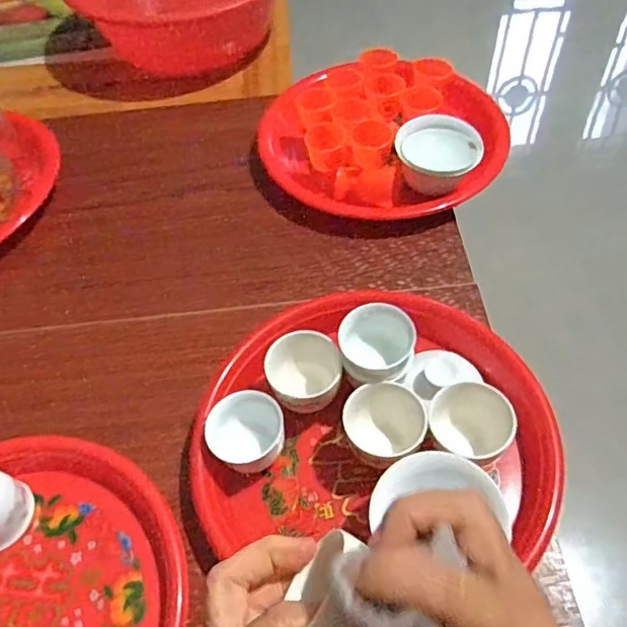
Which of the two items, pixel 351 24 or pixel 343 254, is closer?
pixel 343 254

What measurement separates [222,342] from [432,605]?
322 millimetres

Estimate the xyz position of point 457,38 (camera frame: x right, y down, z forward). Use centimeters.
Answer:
(50.4, -96.1, 201.0)

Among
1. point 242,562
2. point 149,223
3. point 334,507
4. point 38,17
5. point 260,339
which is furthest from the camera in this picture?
point 38,17

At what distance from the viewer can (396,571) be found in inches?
8.28

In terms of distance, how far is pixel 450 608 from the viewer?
19.9 centimetres

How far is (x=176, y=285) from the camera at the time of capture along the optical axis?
1.768ft

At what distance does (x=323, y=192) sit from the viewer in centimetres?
56.5

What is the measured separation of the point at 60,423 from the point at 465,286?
0.361m

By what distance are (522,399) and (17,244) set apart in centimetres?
49.8

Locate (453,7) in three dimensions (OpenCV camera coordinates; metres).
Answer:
(0.477, -1.043, 1.960)

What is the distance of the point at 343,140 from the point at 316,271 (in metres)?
0.137

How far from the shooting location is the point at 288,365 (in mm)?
441

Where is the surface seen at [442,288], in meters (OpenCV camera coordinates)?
(0.114, -0.022, 0.507)

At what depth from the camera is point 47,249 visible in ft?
1.895

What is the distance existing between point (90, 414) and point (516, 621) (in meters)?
0.364

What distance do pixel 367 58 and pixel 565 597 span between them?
528 mm

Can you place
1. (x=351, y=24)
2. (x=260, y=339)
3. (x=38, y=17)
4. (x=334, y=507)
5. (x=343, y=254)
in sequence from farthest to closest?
(x=351, y=24), (x=38, y=17), (x=343, y=254), (x=260, y=339), (x=334, y=507)

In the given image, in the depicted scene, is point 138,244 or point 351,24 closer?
point 138,244

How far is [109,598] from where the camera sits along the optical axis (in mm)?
377

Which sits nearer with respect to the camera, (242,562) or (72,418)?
(242,562)

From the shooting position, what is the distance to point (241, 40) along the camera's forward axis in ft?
2.651

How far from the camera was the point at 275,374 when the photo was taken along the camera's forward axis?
427 millimetres
